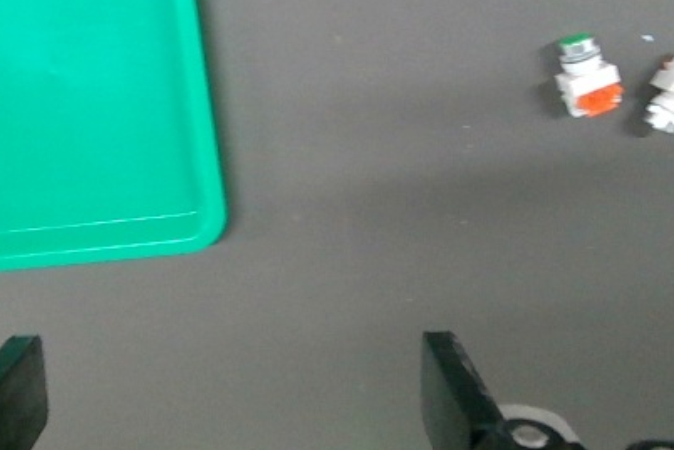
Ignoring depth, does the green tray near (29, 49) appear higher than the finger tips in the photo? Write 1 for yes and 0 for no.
1.
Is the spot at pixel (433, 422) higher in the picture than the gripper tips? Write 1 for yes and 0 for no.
0.
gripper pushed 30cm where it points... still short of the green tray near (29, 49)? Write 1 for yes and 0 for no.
1
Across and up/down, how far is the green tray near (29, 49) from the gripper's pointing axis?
Move 19.8cm to the left and 9.7cm up.
